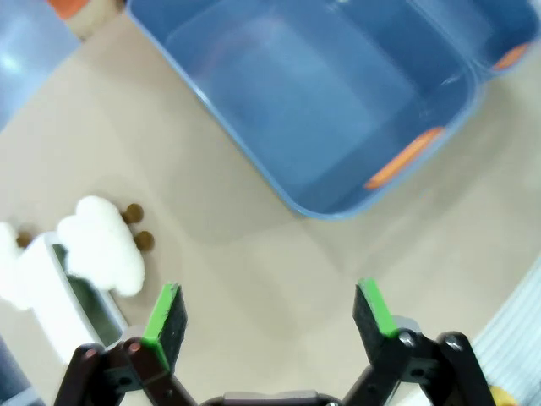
| the cream plush toy seen at (101,249) depth (from camera) | 24 centimeters |
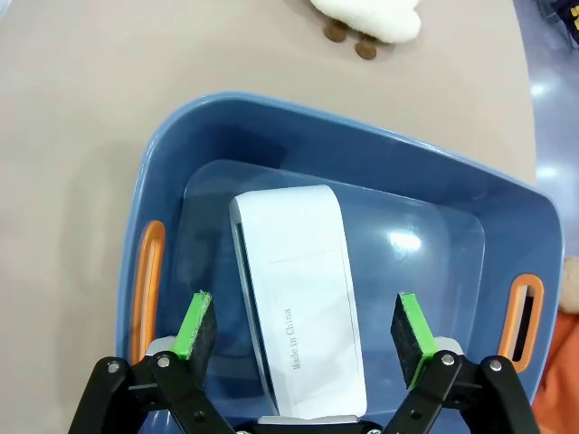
| the dark blue rectangular plastic basket seen at (270,118) depth (from camera) | 15 centimeters |
